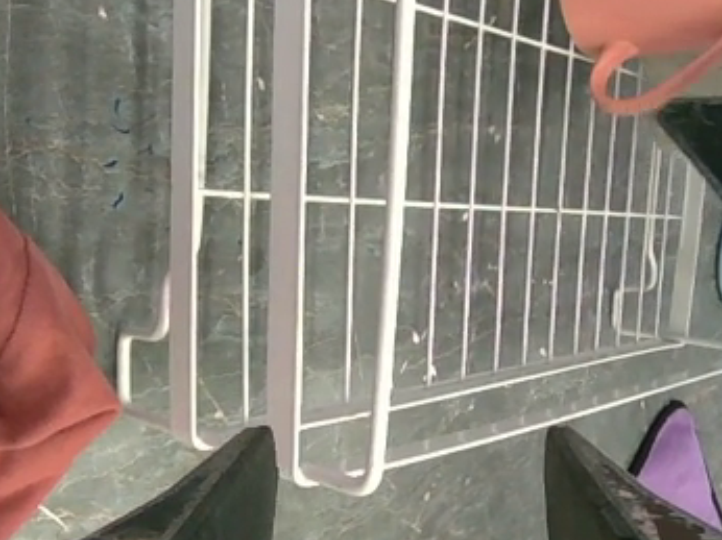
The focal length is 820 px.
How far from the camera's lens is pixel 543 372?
0.51 m

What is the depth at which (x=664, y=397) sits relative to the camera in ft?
2.18

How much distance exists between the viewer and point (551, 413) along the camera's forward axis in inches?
20.35

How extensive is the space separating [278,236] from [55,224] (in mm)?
107

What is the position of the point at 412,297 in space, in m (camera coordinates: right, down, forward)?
(0.028, 0.015, 0.435)

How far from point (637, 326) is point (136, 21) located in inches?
17.44

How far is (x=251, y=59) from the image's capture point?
0.33 meters

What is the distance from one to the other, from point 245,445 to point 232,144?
0.775 feet

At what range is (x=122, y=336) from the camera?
0.32 meters

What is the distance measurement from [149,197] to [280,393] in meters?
0.12

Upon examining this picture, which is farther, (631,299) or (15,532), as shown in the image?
(631,299)

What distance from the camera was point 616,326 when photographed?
1.942 feet

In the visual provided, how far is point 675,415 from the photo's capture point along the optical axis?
66.8 centimetres

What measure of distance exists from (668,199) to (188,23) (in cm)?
47.0

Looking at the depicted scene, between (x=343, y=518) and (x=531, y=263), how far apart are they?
0.20 metres

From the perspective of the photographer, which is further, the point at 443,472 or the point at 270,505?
the point at 443,472

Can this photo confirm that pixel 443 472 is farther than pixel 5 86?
Yes

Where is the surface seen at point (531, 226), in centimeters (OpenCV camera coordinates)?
(10.6, -2.7, 50.5)

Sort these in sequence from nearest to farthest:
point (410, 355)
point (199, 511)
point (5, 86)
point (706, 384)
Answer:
1. point (199, 511)
2. point (5, 86)
3. point (410, 355)
4. point (706, 384)

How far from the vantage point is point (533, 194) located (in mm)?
504

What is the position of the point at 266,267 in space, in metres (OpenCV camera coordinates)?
(-0.042, 0.000, 0.368)

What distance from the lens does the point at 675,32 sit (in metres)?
0.41

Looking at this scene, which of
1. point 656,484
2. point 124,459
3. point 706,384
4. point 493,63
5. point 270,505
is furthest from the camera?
point 706,384
